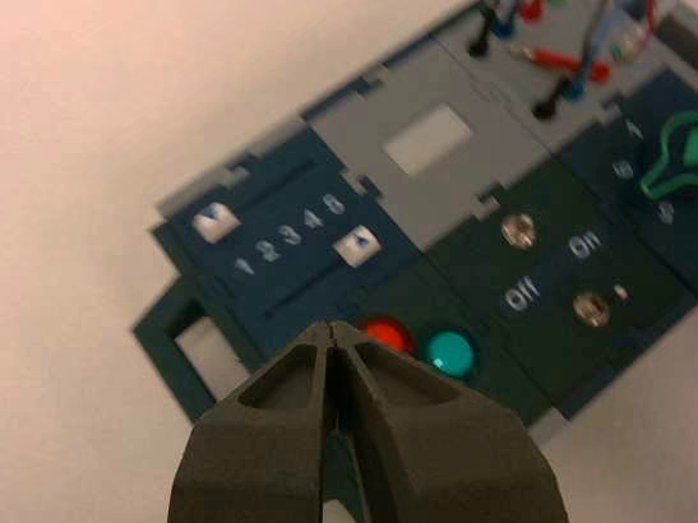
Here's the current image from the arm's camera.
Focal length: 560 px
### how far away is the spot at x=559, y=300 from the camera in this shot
It's 29.7 cm away.

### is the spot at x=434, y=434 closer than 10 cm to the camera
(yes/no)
Yes.

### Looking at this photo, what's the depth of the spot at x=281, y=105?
Looks like 41.9 cm.

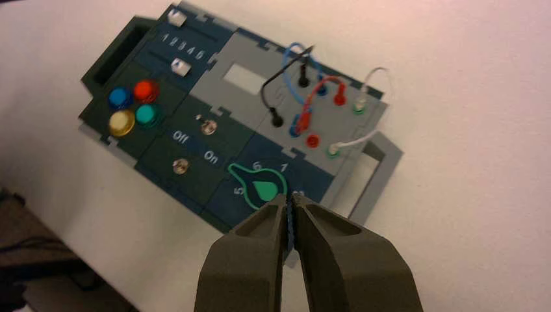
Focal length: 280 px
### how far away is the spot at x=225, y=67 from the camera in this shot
It's 33.5 cm away.

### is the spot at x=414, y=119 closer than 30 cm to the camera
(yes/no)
No.

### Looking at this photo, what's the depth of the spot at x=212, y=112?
Looks like 31.9 cm.

